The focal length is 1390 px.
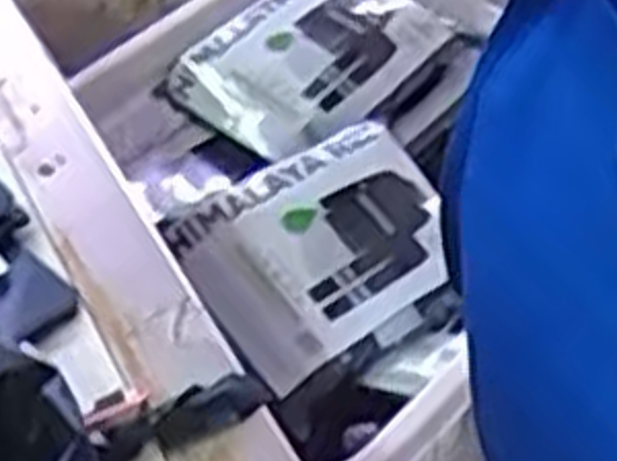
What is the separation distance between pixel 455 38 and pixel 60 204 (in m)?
1.134

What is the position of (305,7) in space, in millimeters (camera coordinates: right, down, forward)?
(-4, -290, 1792)

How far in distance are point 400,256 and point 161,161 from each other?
14.03 inches

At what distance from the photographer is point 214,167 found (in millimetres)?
1724

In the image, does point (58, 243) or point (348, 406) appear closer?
point (58, 243)

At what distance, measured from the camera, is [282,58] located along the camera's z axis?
1.719 meters

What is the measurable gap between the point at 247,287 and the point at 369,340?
13.9cm

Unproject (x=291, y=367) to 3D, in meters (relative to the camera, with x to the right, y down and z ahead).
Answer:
(-0.018, 0.138, 1.414)

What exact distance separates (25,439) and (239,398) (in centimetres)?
10.7

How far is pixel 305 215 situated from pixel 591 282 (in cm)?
129.4

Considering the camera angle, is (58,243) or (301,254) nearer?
(58,243)

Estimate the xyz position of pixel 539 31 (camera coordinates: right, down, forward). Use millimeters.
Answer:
(42, -36, 252)

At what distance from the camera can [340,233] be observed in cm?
151.5

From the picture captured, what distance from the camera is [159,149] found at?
1.707m

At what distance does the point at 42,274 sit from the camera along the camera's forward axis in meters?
0.675

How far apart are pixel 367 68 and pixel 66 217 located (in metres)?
1.025

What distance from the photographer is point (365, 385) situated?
1417mm

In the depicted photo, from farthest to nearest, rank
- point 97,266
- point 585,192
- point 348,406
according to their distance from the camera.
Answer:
point 348,406 > point 97,266 > point 585,192

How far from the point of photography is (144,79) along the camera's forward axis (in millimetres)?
1734

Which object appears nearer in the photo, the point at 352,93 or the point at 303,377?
the point at 303,377

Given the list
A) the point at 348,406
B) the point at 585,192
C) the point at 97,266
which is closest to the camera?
the point at 585,192

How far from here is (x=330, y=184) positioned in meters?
1.557

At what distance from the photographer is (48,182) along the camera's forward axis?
2.446 feet
